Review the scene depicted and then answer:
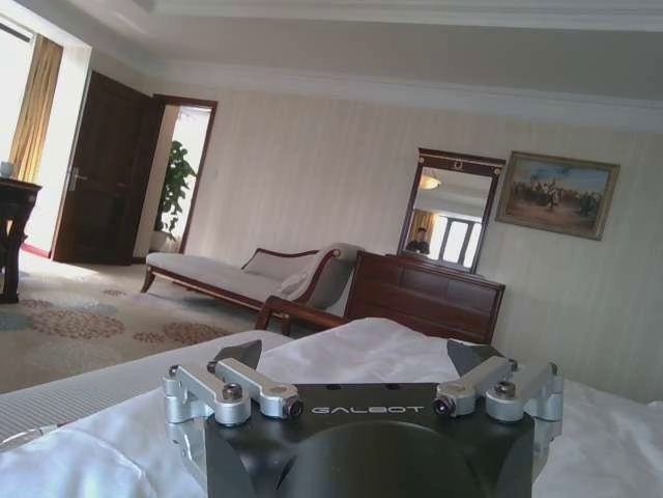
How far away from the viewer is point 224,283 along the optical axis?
11.219ft

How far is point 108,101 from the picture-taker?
419.2 cm

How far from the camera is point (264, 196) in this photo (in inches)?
163.01

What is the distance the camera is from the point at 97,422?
1.607 ft

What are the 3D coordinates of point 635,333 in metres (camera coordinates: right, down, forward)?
(2.269, 0.591, 3.024)

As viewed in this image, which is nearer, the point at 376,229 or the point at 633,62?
the point at 633,62

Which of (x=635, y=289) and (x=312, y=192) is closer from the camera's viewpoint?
(x=635, y=289)

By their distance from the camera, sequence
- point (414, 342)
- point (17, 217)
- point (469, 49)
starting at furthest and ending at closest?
point (469, 49) → point (17, 217) → point (414, 342)

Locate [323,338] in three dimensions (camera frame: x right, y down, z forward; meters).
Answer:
(-0.024, 0.242, 1.174)

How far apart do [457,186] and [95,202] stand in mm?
3676

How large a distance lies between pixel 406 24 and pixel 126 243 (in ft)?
12.304

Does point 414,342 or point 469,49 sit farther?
point 469,49

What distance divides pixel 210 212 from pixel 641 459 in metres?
4.075

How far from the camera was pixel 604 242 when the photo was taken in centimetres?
312.3

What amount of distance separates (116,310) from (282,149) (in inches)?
83.70

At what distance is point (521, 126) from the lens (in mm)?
3361

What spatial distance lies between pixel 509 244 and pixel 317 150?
6.384ft

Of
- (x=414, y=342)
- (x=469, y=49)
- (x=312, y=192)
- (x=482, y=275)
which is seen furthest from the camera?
(x=312, y=192)

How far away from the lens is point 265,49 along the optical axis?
3708mm

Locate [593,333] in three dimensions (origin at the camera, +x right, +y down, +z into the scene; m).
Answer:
(2.010, 0.608, 3.118)

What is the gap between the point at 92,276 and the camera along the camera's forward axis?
3.821m

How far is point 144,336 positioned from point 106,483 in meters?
2.473

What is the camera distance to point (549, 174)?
10.716 ft
